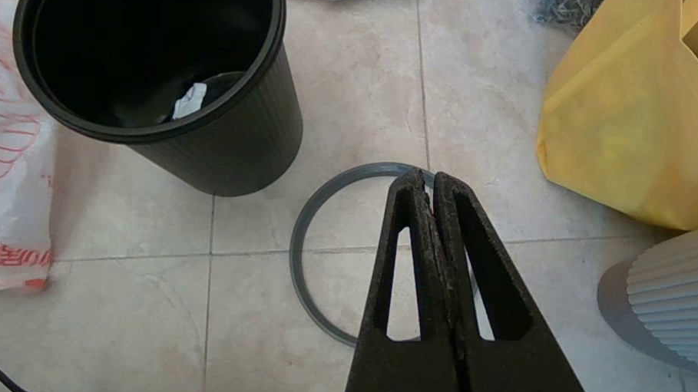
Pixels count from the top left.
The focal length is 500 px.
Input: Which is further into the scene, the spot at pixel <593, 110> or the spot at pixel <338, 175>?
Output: the spot at pixel <338, 175>
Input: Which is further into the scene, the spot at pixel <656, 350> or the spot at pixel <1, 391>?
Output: the spot at pixel <1, 391>
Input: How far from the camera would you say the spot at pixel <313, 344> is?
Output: around 641 mm
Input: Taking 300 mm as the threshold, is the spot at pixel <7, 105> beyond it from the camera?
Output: yep
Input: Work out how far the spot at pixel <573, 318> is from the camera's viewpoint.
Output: around 624 mm
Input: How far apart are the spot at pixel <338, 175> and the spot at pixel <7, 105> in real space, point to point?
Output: around 448 mm
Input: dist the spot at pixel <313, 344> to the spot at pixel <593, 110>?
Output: around 458 mm
